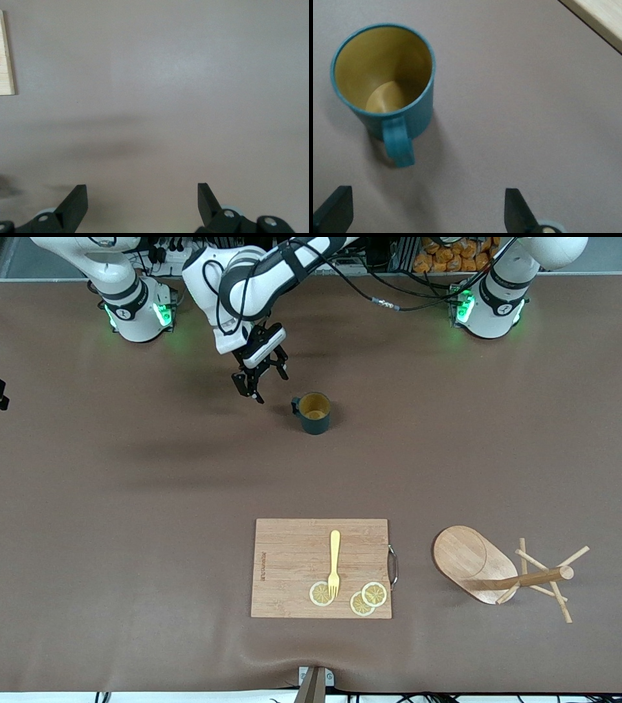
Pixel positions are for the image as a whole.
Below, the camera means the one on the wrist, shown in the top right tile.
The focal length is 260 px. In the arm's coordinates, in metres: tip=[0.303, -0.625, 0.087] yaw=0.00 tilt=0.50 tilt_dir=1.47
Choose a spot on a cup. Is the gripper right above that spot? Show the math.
Cup: at (387, 84)
Spot straight below the gripper: (430, 206)
Offset right in the picture ≈ -0.050 m
Offset up in the picture ≈ 0.132 m
Picture right, in the arm's axes = (cos(yaw), sin(yaw)) = (cos(0.00), sin(0.00)) = (1.000, 0.000)
Picture up, in the arm's axes = (-sin(yaw), cos(yaw)) = (0.000, 1.000)
Move = offset right × picture right + offset up × picture up = -0.050 × (1.000, 0.000) + 0.132 × (0.000, 1.000) = (-0.050, 0.132) m
Target = tip + move = (0.303, -0.625) + (-0.050, 0.132) = (0.253, -0.493) m
Distance to move = √((-0.050)² + 0.132²) = 0.141 m
Lined up (within 0.02 m)? 0.141 ≥ 0.02, so no
